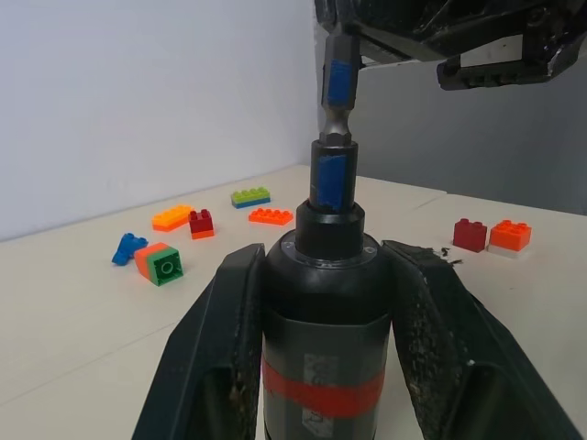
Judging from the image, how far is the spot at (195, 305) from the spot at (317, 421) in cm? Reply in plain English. Best guess: 4.6 centimeters.
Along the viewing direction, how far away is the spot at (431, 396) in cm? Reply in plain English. 6.8 centimeters.
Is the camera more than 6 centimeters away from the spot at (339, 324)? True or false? true
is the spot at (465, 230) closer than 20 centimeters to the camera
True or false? false
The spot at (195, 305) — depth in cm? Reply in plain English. Somewhere near 7.1 centimeters.
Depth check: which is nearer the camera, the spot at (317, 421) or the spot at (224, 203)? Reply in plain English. The spot at (317, 421), I think.
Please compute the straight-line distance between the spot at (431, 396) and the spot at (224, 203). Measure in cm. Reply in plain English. Close to 60.4 centimeters.
